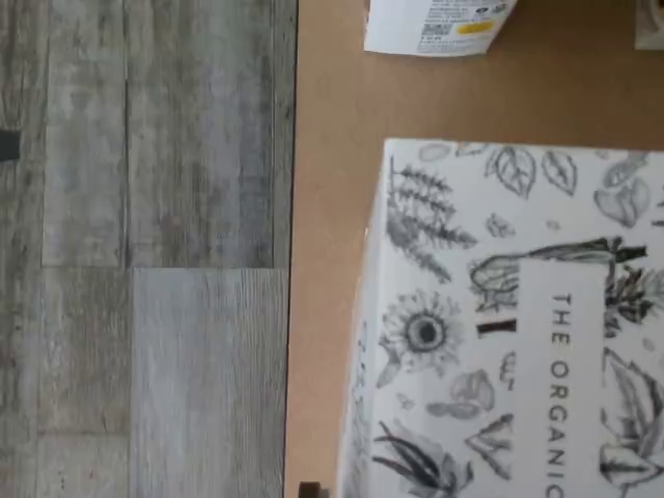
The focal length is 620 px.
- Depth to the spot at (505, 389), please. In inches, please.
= 4.2
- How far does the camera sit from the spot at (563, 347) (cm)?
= 10.8
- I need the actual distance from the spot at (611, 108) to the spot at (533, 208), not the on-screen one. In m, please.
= 0.217
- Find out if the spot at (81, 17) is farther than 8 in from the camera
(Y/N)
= Y
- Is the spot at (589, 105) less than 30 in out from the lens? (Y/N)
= Y
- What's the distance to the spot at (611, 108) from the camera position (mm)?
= 296
